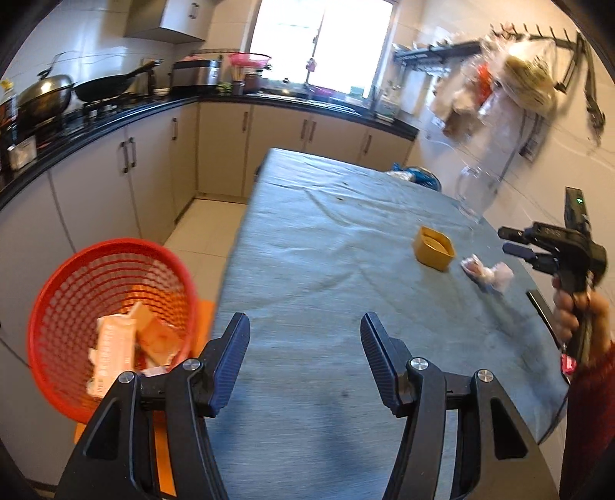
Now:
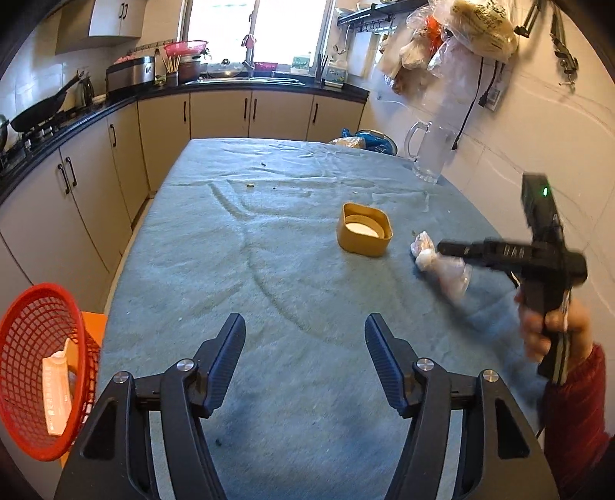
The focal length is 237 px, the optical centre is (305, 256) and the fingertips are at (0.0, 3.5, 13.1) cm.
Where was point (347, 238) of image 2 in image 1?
[424, 252]
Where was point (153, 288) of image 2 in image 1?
[276, 263]
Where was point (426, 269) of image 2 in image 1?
[477, 284]
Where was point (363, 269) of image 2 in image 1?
[433, 277]
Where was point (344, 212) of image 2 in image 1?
[421, 232]
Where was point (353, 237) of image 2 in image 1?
[430, 251]
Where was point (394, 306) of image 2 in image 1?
[456, 308]
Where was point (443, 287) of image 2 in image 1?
[489, 300]
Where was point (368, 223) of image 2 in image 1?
[436, 244]
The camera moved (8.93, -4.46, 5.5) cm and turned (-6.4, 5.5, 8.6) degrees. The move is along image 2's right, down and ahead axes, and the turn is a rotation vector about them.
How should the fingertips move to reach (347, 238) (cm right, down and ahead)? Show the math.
In image 1: (424, 252)
Lens distortion: too large to triangulate
Depth by eye ≈ 27.3 cm
Right of the camera = (x - centre x) * depth / focal length = (347 - 305) * 27.3 / 237 = 4.8 cm
Down from the camera = (y - centre y) * depth / focal length = (238 - 256) * 27.3 / 237 = -2.1 cm
From the fingertips = (right, down, depth) - fingertips = (4.8, -2.1, 27.3) - (0.0, 3.5, 13.1) = (4.8, -5.6, 14.2) cm
Between the fingers? no
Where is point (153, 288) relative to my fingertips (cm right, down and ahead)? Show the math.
In image 1: (276, 263)
Lens distortion: too large to triangulate
Depth by eye ≈ 19.4 cm
Right of the camera ≈ -14.7 cm
Down from the camera ≈ 3.0 cm
From the fingertips = (right, down, depth) - fingertips = (-14.7, 3.0, 19.4) - (0.0, 3.5, 13.1) = (-14.7, -0.5, 6.3) cm
Between the fingers? no
